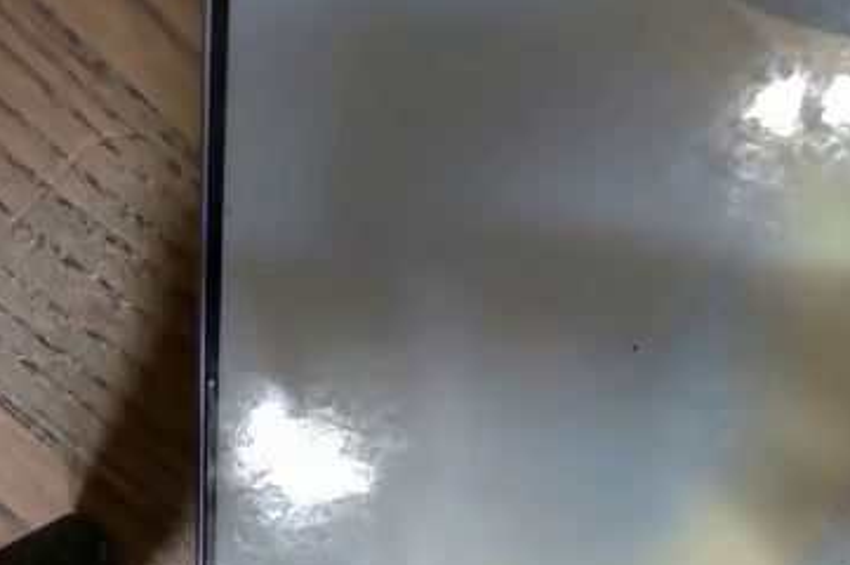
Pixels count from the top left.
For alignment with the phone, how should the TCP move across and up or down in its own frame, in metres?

right 0.018, up 0.054

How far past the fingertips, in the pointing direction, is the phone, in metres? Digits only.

0.006

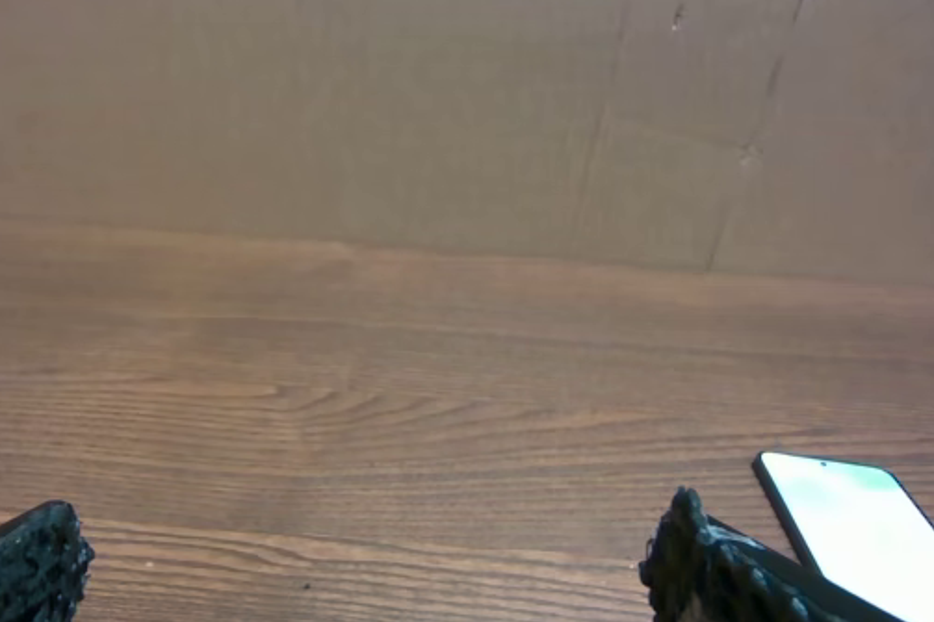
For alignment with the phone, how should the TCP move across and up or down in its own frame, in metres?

right 0.251, down 0.163

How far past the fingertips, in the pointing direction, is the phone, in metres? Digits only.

0.157

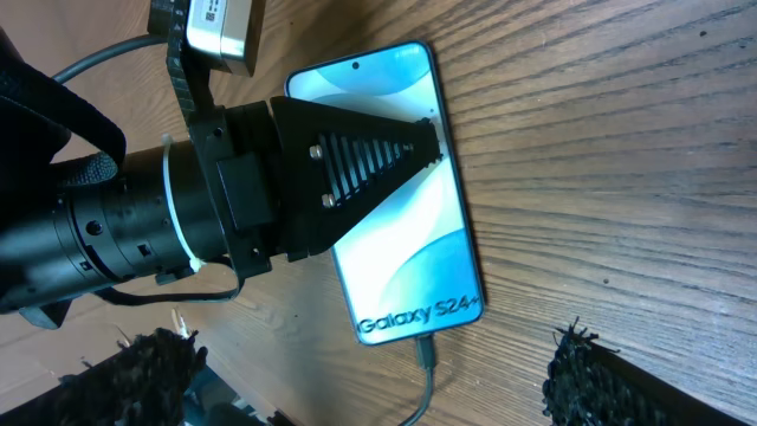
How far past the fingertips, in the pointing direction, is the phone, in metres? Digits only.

0.111

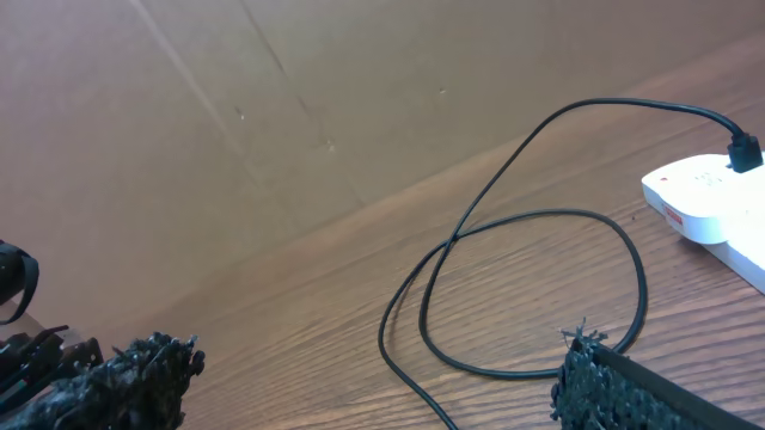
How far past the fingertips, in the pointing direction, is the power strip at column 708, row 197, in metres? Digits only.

0.162

